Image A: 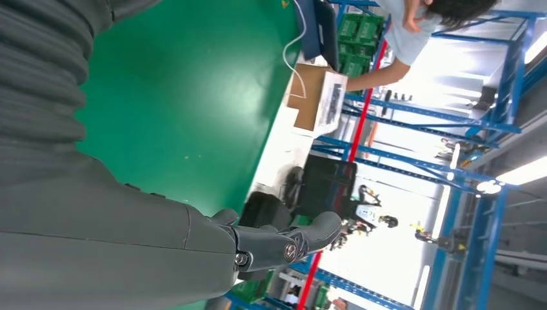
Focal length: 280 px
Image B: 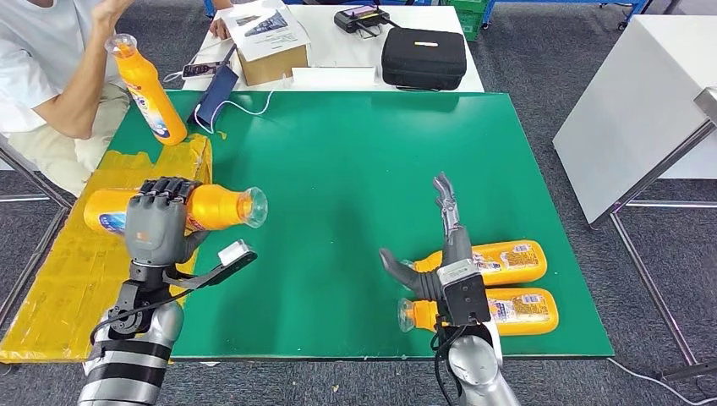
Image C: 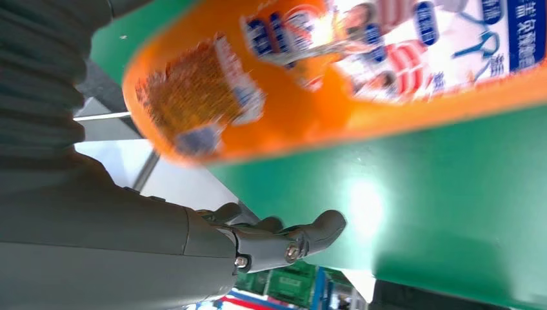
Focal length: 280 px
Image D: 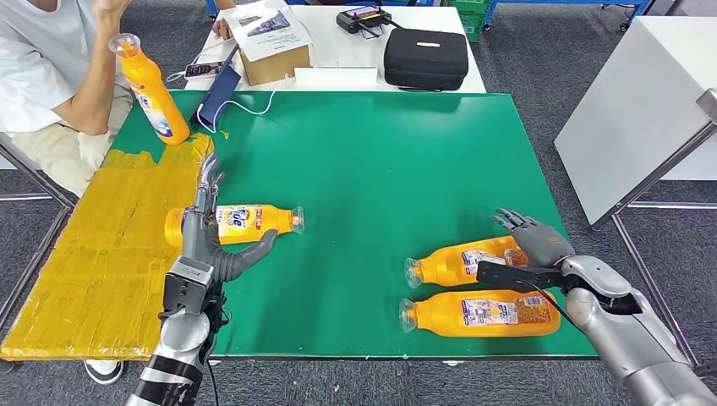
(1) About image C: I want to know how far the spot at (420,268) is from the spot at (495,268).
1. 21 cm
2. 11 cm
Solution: 2
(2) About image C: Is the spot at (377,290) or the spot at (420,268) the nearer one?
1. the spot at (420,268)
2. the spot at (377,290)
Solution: 1
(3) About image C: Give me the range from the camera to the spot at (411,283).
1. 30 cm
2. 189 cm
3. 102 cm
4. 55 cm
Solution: 4
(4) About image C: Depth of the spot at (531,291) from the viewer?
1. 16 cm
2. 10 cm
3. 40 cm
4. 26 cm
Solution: 3
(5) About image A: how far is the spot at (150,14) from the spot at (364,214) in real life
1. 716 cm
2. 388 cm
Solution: 2
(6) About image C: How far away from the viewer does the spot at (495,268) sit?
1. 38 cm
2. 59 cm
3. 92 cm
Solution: 1
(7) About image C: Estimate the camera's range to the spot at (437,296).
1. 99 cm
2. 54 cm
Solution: 2
